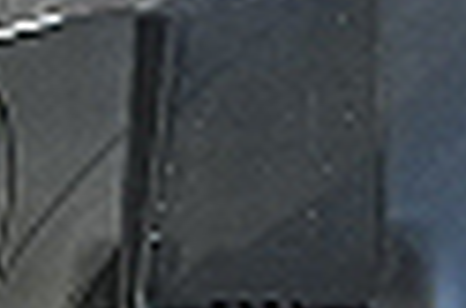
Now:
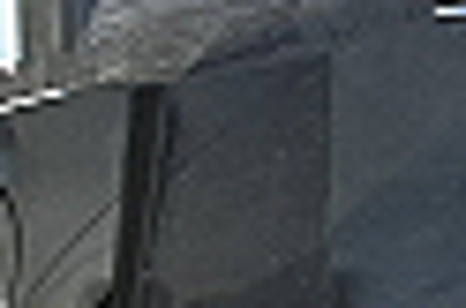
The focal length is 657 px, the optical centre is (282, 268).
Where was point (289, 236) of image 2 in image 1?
[329, 188]
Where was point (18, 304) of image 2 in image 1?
[3, 268]
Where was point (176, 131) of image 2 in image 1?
[185, 70]
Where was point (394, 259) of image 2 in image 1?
out of view
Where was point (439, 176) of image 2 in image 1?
out of view
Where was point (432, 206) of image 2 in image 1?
out of view
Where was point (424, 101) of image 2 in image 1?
out of view
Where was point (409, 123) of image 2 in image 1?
out of view
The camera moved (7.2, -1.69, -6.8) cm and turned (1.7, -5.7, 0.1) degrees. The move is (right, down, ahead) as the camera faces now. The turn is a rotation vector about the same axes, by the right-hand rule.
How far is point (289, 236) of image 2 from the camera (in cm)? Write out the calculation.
In image 1: (329, 188)
Lens distortion: small
With the camera's turn undone = (329, 188) rotated by (-1.7, 5.7, -0.1) degrees = (395, 207)
Disparity in x = 395 - 289 = 106 px
Pixels from centre = 395 - 282 = 113 px
Depth = (focal length * move right - pixels from centre * move ahead) / disparity = (657 * 7.2 - 113 * (-6.8)) / 106 = (4730.4 - (-768.4)) / 106 = 5498.8 / 106 = 51.9 cm
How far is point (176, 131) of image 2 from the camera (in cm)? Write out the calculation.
In image 1: (185, 70)
Lens distortion: small
With the camera's turn undone = (185, 70) rotated by (-1.7, 5.7, -0.1) degrees = (251, 93)
Disparity in x = 251 - 176 = 75 px
Pixels from centre = 251 - 282 = -31 px
Depth = (focal length * move right - pixels from centre * move ahead) / disparity = (657 * 7.2 - (-31) * (-6.8)) / 75 = (4730.4 - 210.8) / 75 = 4519.6 / 75 = 60.3 cm
